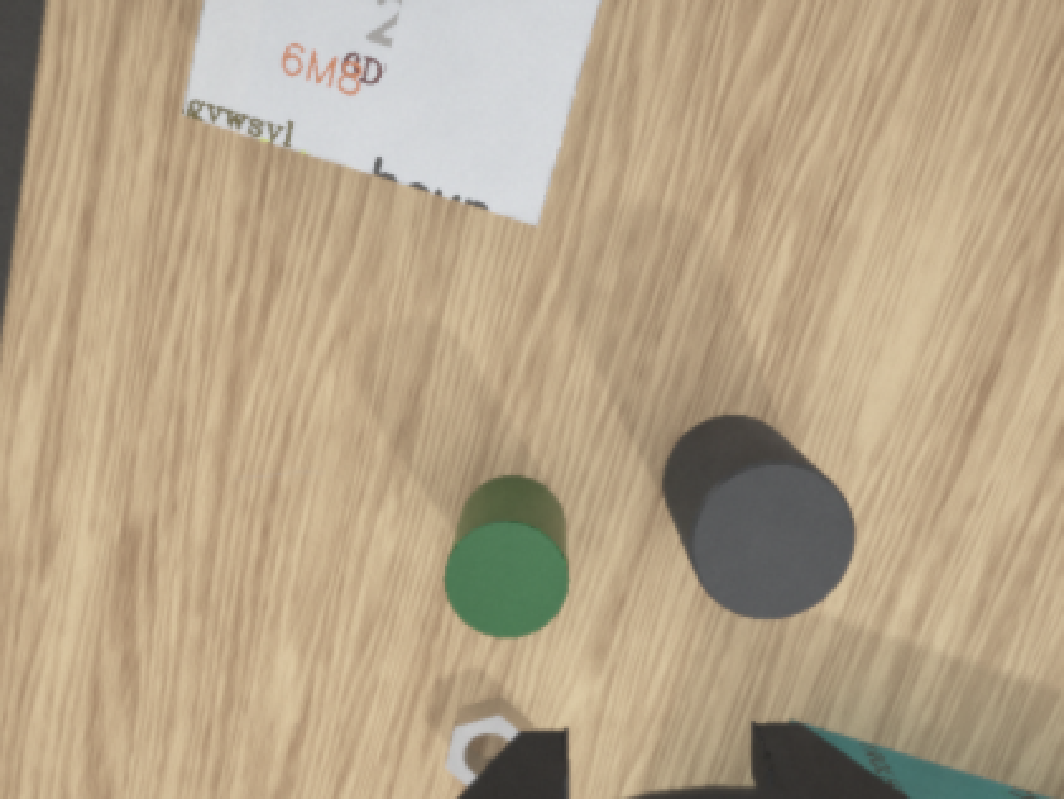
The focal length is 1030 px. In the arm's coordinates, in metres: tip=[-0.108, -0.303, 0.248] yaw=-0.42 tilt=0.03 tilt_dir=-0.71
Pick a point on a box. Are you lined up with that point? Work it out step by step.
Box: at (405, 36)
Spot straight below the gripper: (601, 476)
Gap right in the picture ≈ -0.043 m
Gap up in the picture ≈ 0.118 m
Picture right, in the arm's axes = (cos(yaw), sin(yaw)) = (cos(-0.42), sin(-0.42)) = (0.913, -0.408)
Picture up, in the arm's axes = (-sin(yaw), cos(yaw)) = (0.408, 0.913)
Move = gap right * picture right + gap up * picture up = -0.043 * (0.913, -0.408) + 0.118 * (0.408, 0.913) = (0.009, 0.125) m
Target = tip + move = (-0.108, -0.303) + (0.009, 0.125) = (-0.099, -0.178) m
Length of the move = sqrt(0.009^2 + 0.125^2) = 0.125 m
Lined up (within 0.02 m)? 0.125 >= 0.02, so no
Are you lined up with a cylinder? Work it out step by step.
Cylinder: at (509, 560)
Spot straight below the gripper: (601, 476)
Gap right in the picture ≈ -0.028 m
Gap up in the picture ≈ -0.009 m
Picture right, in the arm's axes = (cos(yaw), sin(yaw)) = (cos(-0.42), sin(-0.42)) = (0.913, -0.408)
Picture up, in the arm's axes = (-sin(yaw), cos(yaw)) = (0.408, 0.913)
Move = gap right * picture right + gap up * picture up = -0.028 * (0.913, -0.408) + (-0.009) * (0.408, 0.913) = (-0.029, 0.003) m
Target = tip + move = (-0.108, -0.303) + (-0.029, 0.003) = (-0.137, -0.300) m
Length of the move = sqrt((-0.029)^2 + 0.003^2) = 0.029 m
Lined up (within 0.02 m)? 0.029 >= 0.02, so no
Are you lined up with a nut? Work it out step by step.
Nut: at (478, 724)
Spot straight below the gripper: (601, 476)
Gap right in the picture ≈ -0.042 m
Gap up in the picture ≈ -0.076 m
Picture right, in the arm's axes = (cos(yaw), sin(yaw)) = (cos(-0.42), sin(-0.42)) = (0.913, -0.408)
Picture up, in the arm's axes = (-sin(yaw), cos(yaw)) = (0.408, 0.913)
Move = gap right * picture right + gap up * picture up = -0.042 * (0.913, -0.408) + (-0.076) * (0.408, 0.913) = (-0.069, -0.052) m
Target = tip + move = (-0.108, -0.303) + (-0.069, -0.052) = (-0.177, -0.355) m
Length of the move = sqrt((-0.069)^2 + (-0.052)^2) = 0.086 m
Lined up (within 0.02 m)? 0.086 >= 0.02, so no
